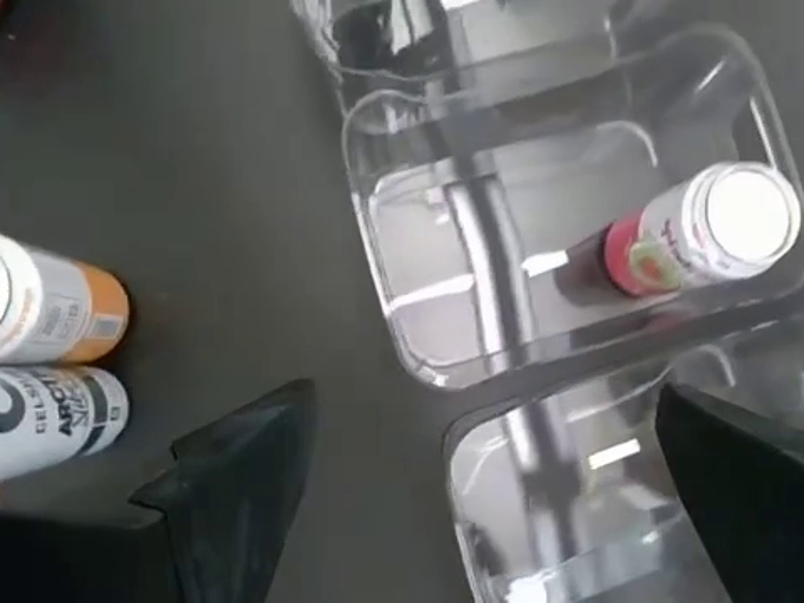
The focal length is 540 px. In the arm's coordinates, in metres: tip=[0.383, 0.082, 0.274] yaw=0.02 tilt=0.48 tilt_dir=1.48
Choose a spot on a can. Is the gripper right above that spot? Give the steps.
Can: pixel (5, 304)
Going straight down, the gripper lands at: (428, 376)
Gap right in the picture ≈ -0.210 m
Gap up in the picture ≈ 0.034 m
Picture right, in the arm's axes = (cos(yaw), sin(yaw)) = (cos(0.02), sin(0.02)) = (1.000, 0.020)
Picture up, in the arm's axes = (-sin(yaw), cos(yaw)) = (-0.020, 1.000)
Move = gap right × picture right + gap up × picture up = -0.210 × (1.000, 0.020) + 0.034 × (-0.020, 1.000) = (-0.211, 0.030) m
Goal = tip + move = (0.383, 0.082) + (-0.211, 0.030) = (0.172, 0.112) m
Distance to move = √((-0.211)² + 0.030²) = 0.213 m
Lined up (within 0.02 m)? 0.213 ≥ 0.02, so no
